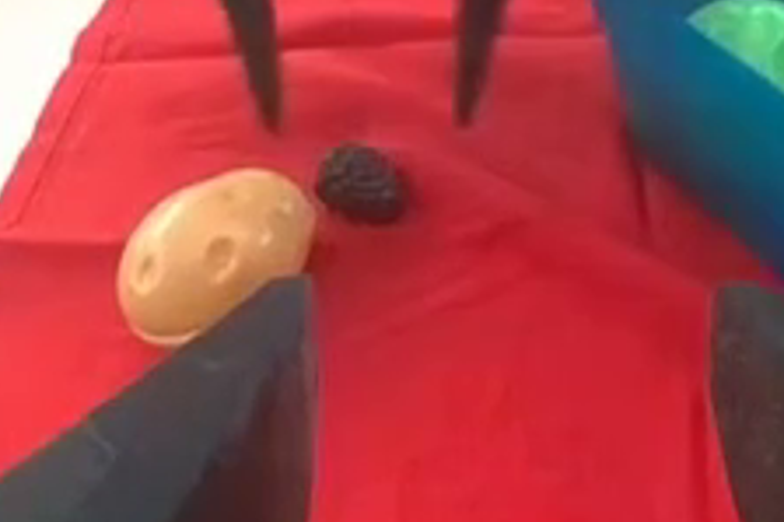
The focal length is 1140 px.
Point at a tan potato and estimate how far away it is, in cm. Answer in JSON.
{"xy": [218, 243], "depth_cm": 31.5}
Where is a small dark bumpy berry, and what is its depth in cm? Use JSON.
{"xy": [358, 180], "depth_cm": 35.0}
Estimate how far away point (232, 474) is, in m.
0.072
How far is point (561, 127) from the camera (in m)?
0.363
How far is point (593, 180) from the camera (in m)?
0.341
